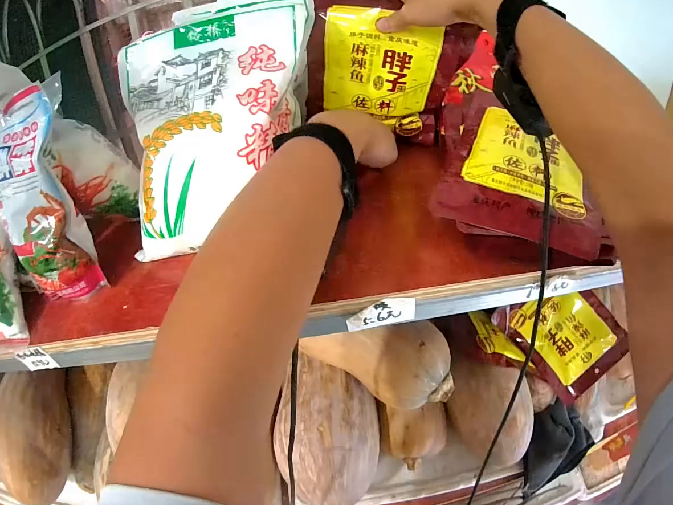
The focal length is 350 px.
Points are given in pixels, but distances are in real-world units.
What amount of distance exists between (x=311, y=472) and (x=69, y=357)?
0.319 m

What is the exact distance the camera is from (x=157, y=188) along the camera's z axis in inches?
10.99

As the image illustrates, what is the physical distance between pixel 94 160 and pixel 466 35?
1.328 feet

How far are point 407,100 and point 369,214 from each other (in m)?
0.158

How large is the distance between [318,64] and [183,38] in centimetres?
16.1

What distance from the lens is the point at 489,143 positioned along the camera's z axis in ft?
1.113

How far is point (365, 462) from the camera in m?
0.402

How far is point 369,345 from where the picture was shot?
0.400 metres

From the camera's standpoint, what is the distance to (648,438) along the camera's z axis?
11.2 cm

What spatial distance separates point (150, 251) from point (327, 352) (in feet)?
0.796

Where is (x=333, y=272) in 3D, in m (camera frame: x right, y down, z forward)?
(-0.002, 0.017, 0.297)

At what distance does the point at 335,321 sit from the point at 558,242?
210mm

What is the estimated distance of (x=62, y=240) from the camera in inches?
9.70

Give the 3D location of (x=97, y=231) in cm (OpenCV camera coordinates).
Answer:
(-30.3, -3.7, 37.0)

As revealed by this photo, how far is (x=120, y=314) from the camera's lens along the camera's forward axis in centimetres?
27.6

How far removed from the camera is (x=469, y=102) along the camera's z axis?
414 mm

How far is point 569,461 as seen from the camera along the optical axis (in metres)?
0.414

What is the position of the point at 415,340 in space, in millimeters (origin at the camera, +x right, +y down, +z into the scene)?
(91, 100, 387)
